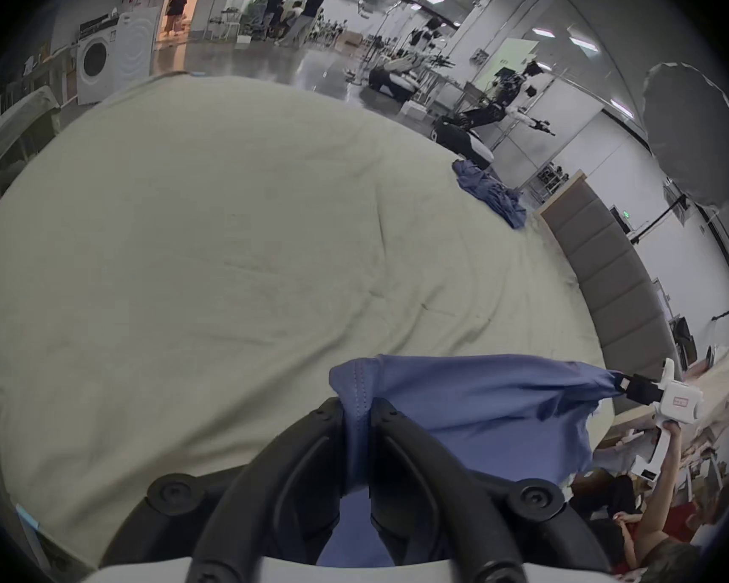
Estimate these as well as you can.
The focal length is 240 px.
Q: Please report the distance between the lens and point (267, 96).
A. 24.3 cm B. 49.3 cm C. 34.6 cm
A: B. 49.3 cm
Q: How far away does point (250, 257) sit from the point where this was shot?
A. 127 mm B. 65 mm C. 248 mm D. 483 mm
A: C. 248 mm
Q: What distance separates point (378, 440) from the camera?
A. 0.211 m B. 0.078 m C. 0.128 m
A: B. 0.078 m
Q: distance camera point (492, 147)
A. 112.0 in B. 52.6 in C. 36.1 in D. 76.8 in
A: A. 112.0 in
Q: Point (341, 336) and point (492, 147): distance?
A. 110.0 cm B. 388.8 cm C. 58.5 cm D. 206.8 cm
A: B. 388.8 cm
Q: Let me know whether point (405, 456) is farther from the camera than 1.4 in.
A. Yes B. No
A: A. Yes
